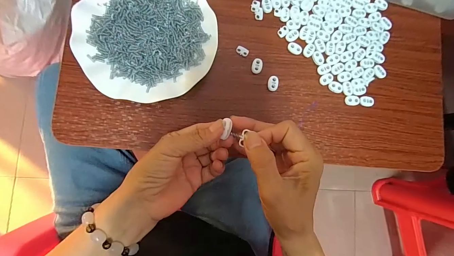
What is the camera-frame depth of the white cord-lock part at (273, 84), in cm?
35.0
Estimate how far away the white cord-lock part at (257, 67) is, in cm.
35.0
